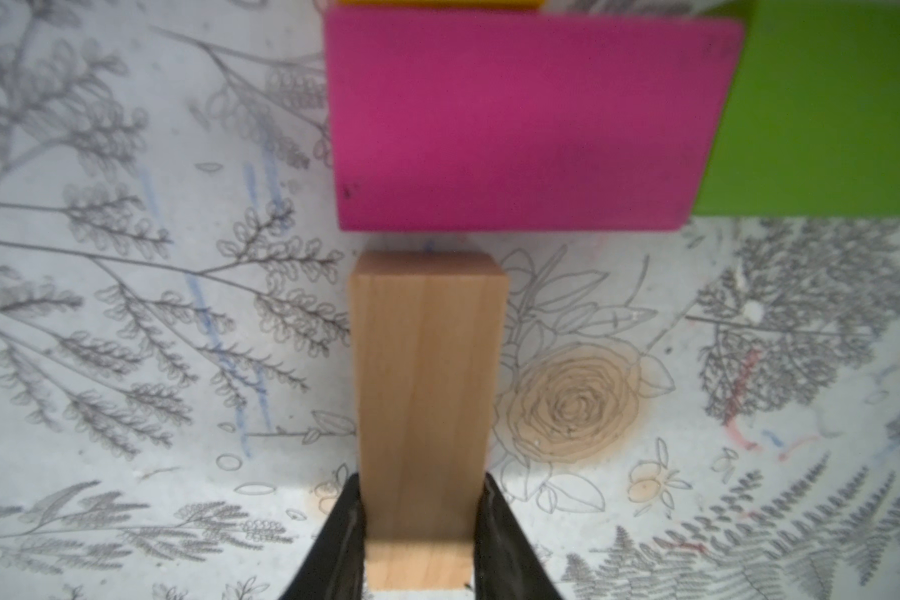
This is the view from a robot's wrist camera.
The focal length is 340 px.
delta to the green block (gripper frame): Right by 6 cm, up by 9 cm, back by 0 cm
